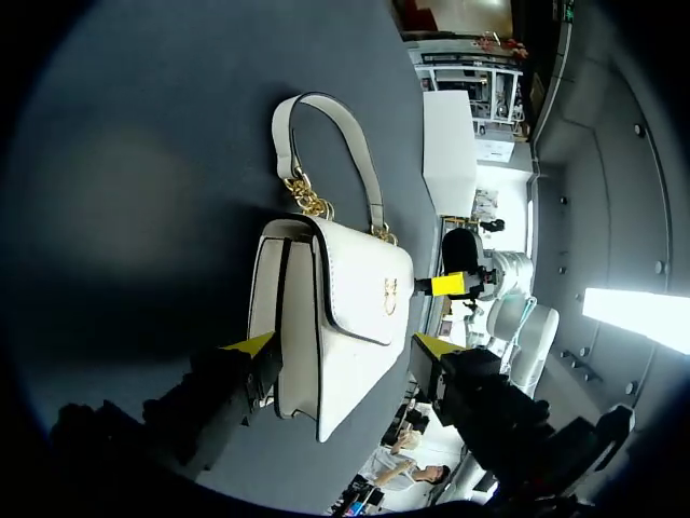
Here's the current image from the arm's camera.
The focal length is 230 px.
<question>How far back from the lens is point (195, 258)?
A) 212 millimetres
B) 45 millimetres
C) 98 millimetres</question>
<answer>C</answer>
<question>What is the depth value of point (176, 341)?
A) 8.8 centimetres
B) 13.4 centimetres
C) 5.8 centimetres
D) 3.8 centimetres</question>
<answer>A</answer>
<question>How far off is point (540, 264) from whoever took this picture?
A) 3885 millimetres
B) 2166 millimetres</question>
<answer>A</answer>
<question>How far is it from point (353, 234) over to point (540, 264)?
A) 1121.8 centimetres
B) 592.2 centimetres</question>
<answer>B</answer>
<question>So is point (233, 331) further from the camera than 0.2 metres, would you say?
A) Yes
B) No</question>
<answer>B</answer>
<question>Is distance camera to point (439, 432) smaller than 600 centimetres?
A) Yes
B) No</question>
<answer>A</answer>
